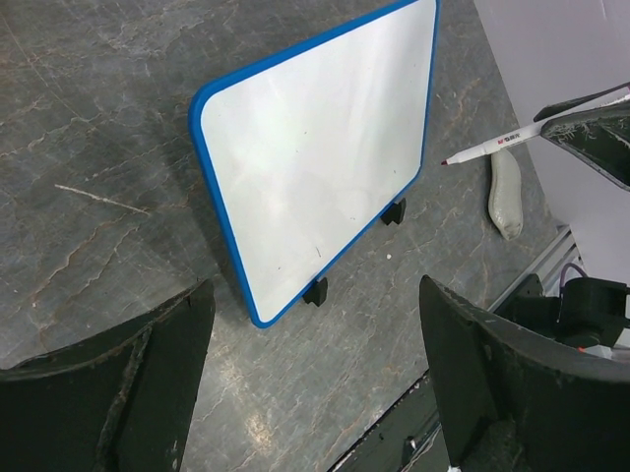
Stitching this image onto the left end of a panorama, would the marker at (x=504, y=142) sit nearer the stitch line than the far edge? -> yes
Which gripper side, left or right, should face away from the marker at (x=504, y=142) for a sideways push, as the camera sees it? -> left
